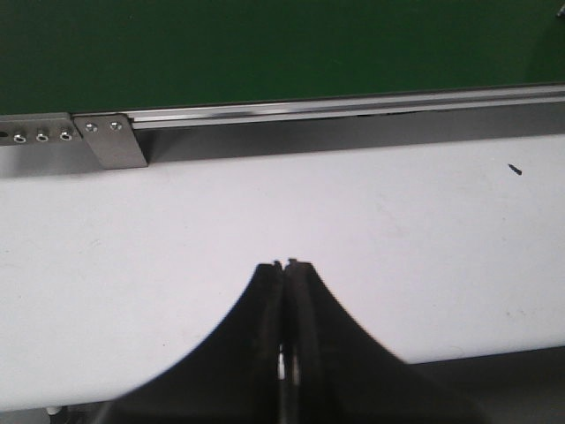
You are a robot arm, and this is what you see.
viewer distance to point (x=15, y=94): 0.29 metres
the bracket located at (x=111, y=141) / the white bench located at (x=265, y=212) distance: 0.12 metres
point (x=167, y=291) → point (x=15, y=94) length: 0.16 metres
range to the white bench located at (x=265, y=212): 0.33 metres
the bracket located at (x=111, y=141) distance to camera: 0.31 metres
